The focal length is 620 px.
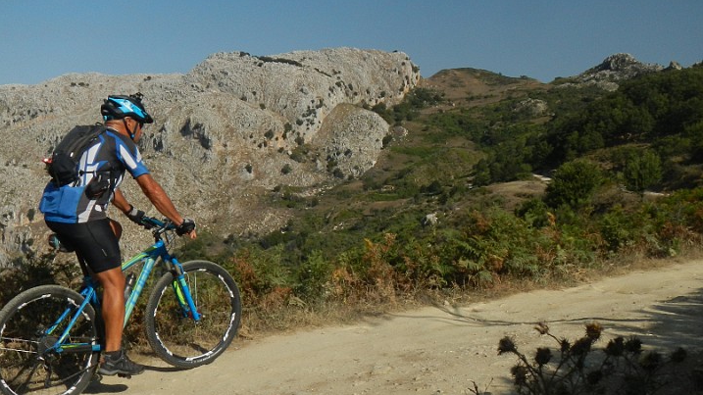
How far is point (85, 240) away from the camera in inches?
189

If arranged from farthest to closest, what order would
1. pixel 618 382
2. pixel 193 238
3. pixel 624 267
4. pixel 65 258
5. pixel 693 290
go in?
pixel 624 267, pixel 693 290, pixel 65 258, pixel 193 238, pixel 618 382

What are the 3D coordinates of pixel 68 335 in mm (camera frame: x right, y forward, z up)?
(-2326, 5060, -1138)

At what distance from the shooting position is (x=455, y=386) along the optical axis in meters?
4.78

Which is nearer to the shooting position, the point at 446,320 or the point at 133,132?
the point at 133,132

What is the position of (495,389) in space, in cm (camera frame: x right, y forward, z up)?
(109, 460, -146)

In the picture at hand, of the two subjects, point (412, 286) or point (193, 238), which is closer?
point (193, 238)

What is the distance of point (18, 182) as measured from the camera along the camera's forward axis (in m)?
65.6

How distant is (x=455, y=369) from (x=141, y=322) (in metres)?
3.12

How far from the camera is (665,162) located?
52.7 metres

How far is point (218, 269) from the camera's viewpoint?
245 inches

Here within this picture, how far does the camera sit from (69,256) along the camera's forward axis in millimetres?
10336

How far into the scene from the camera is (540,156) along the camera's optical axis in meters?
78.4

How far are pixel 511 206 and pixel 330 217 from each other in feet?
99.6

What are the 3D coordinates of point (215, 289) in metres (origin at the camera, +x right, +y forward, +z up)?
(-1.38, 6.26, -0.94)

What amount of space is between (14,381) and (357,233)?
153 ft

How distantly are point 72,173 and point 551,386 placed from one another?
12.2ft

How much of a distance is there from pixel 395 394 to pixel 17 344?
9.79 feet

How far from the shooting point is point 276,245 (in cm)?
823

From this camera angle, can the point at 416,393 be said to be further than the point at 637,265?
No

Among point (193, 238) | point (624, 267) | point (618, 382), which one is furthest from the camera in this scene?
point (624, 267)

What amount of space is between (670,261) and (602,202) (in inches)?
1116

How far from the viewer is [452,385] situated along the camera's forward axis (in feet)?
15.8
